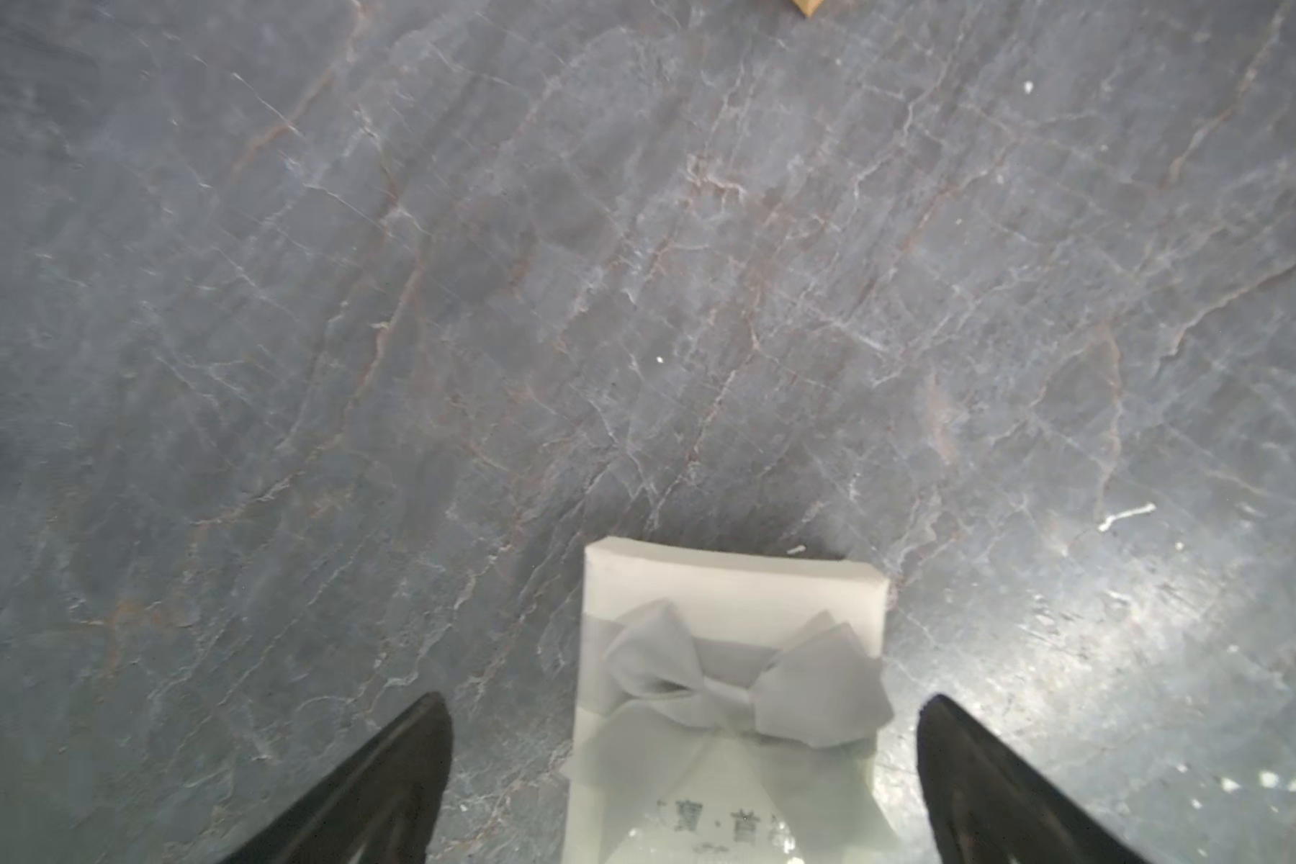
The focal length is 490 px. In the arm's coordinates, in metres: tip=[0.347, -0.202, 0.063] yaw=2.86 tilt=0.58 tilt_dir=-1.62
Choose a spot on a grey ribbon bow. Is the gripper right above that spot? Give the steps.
Grey ribbon bow: pixel (816, 692)
Where the gripper would land: (700, 670)
Offset right in the image ~ 0.026 m
Offset up in the image ~ -0.002 m
Image right, in the arm's axes = (cos(yaw), sin(yaw)) = (cos(2.86), sin(2.86)) = (-0.961, 0.278)
Image up, in the arm's axes = (-sin(yaw), cos(yaw)) = (-0.278, -0.961)
Move = offset right * image right + offset up * image up = 0.026 * (-0.961, 0.278) + (-0.002) * (-0.278, -0.961) = (-0.024, 0.009) m
New position = tip + move = (0.347, -0.202) + (-0.024, 0.009) = (0.323, -0.193) m
Distance to move = sqrt((-0.024)**2 + 0.009**2) = 0.026 m
Lined up (within 0.02 m)? 0.026 >= 0.02, so no
